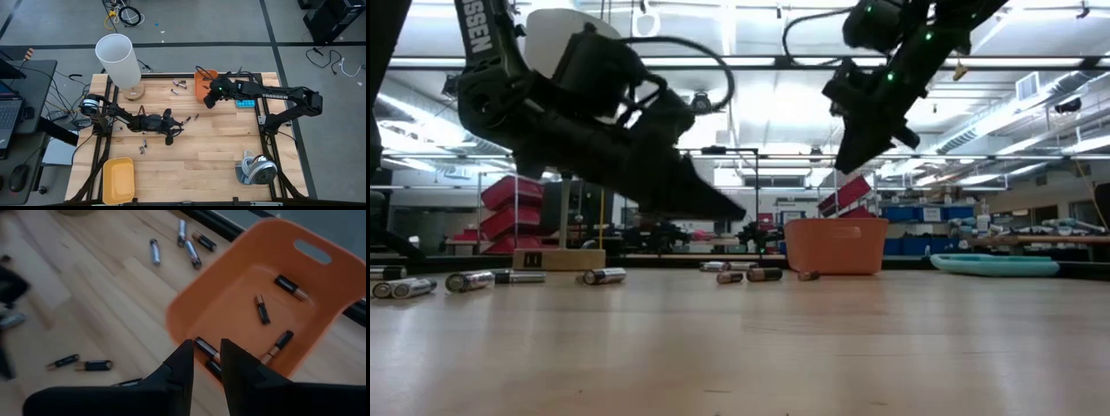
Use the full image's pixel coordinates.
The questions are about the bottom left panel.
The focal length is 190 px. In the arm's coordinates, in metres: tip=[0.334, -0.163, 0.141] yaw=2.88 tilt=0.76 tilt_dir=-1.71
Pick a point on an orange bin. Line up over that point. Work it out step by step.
Orange bin: pixel (268, 296)
Spot straight below the gripper: (205, 370)
Gap right in the picture: about 0.098 m
Gap up in the picture: about 0.104 m
Picture right, in the arm's axes = (cos(yaw), sin(yaw)) = (cos(2.88), sin(2.88)) = (-0.966, 0.259)
Picture up, in the arm's axes = (-sin(yaw), cos(yaw)) = (-0.259, -0.966)
Move = gap right * picture right + gap up * picture up = 0.098 * (-0.966, 0.259) + 0.104 * (-0.259, -0.966) = (-0.122, -0.075) m
Goal = tip + move = (0.334, -0.163) + (-0.122, -0.075) = (0.212, -0.238) m
Distance to move = sqrt((-0.122)^2 + (-0.075)^2) = 0.143 m
Lined up to begin with (within 0.02 m)? 0.143 >= 0.02, so no
